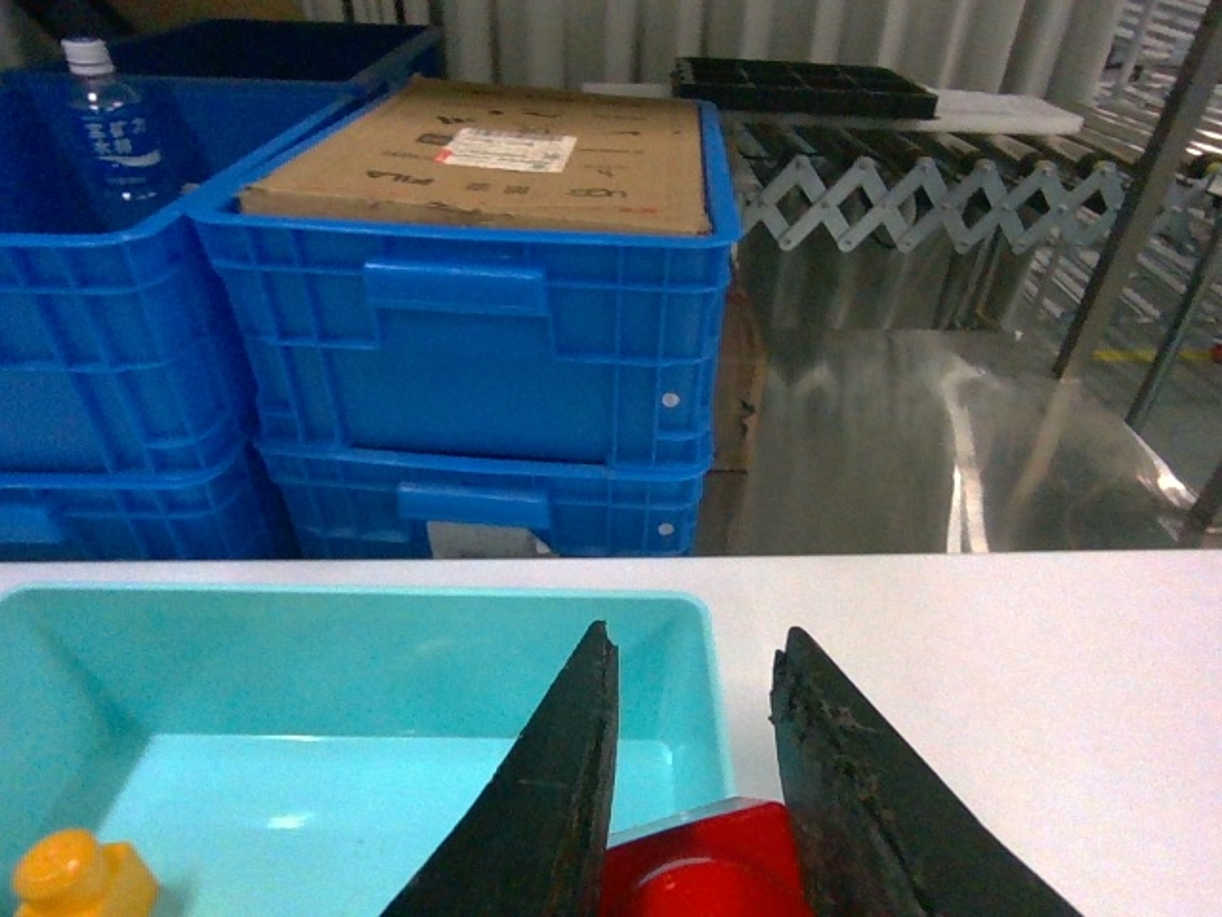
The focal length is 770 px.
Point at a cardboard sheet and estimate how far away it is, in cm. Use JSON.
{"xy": [485, 153], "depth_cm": 60.3}
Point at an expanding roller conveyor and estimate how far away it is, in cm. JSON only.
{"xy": [917, 191], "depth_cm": 120.9}
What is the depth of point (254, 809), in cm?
36.8
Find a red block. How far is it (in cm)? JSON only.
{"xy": [707, 868], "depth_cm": 8.8}
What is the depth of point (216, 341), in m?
0.490
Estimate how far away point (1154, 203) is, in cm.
103.2
